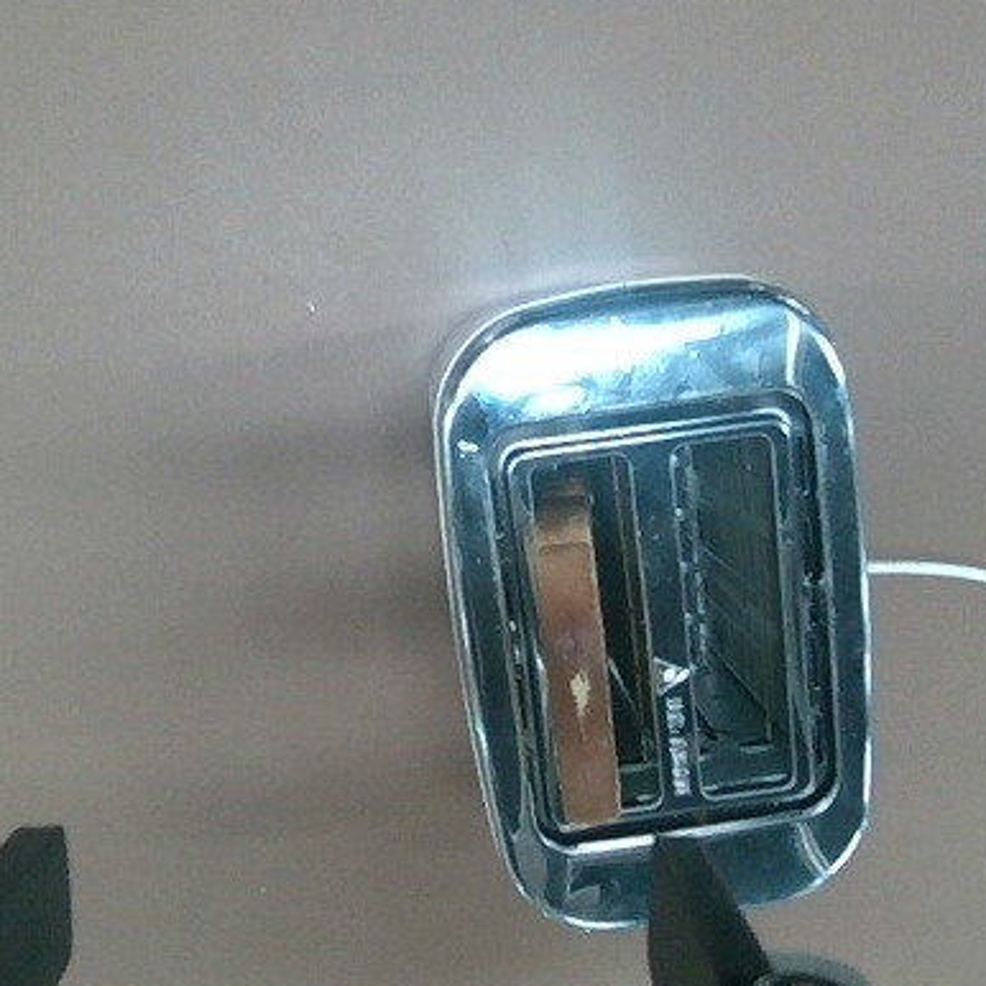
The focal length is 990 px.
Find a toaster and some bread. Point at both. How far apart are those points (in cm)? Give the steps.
Toaster: at (484, 545), depth ≈ 36.5 cm
Bread: at (576, 650), depth ≈ 32.0 cm
Gap in the image plane ≈ 4.2 cm
Depth gap = 36.5 - 32.0 = 4.5 cm
Distance = sqrt(gap in the image plane^2 + depth gap^2) = sqrt(4.2^2 + 4.5^2) = 6.2 cm
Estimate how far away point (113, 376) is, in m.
0.530
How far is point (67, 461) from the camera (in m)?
0.538
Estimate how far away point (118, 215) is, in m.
0.515
